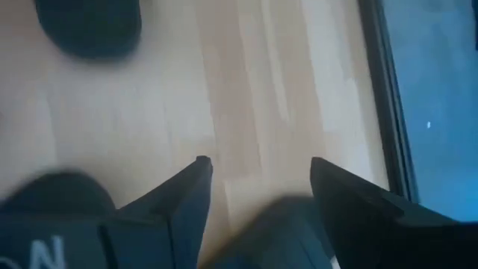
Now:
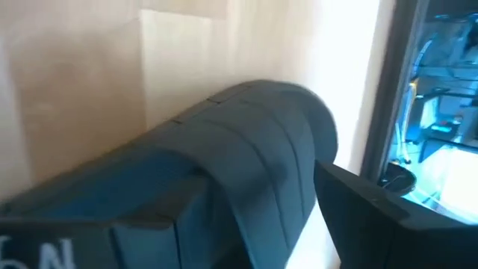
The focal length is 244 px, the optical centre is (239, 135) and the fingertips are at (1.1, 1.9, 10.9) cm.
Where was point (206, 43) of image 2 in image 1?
[253, 185]
